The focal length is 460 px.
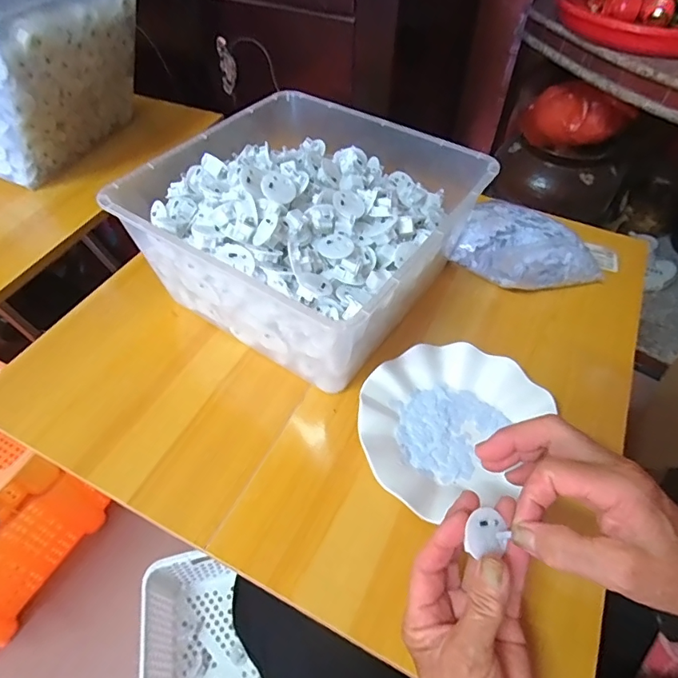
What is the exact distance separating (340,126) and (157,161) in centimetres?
22.5

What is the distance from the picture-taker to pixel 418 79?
123.7 cm

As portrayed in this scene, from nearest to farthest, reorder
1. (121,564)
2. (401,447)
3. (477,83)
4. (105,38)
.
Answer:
(401,447) → (105,38) → (121,564) → (477,83)

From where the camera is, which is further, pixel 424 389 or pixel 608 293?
pixel 608 293

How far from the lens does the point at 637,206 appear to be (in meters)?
1.298

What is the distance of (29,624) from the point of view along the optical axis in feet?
2.598

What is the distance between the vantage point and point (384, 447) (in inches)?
16.48

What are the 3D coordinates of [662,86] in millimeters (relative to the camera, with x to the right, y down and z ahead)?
(549, -428, 789)

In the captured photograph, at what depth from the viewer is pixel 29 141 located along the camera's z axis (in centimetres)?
63.7

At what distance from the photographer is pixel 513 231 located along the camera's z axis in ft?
1.863

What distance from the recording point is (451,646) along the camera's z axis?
27.2 centimetres

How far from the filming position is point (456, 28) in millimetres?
1118

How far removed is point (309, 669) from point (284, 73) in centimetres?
84.5

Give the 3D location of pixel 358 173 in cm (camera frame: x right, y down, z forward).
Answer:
(2.0, -17.3, 48.4)

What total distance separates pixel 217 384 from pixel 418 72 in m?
1.101

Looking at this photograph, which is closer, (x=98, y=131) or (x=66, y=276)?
(x=98, y=131)

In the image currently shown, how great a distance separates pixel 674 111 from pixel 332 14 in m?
0.600

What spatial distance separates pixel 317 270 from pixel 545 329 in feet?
0.966

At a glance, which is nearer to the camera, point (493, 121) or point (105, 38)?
point (105, 38)

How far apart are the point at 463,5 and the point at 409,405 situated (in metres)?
1.055

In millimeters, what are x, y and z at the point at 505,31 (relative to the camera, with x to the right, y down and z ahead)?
(394, -727, 1099)

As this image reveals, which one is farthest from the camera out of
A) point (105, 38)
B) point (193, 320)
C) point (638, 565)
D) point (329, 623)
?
point (105, 38)

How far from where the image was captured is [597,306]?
0.565 m
